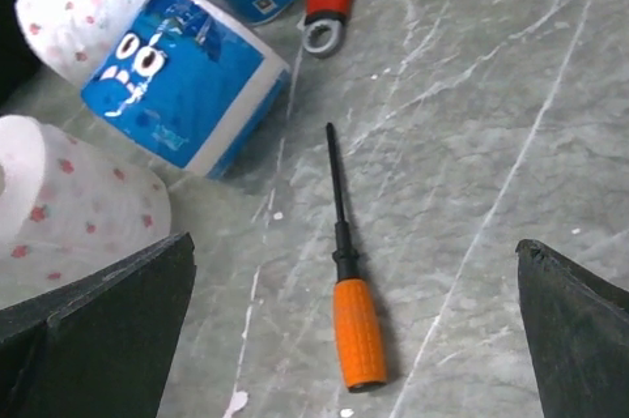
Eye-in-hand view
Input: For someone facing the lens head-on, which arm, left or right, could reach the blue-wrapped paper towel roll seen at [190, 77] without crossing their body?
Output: Right
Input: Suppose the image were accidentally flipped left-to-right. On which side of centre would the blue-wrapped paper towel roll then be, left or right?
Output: Right
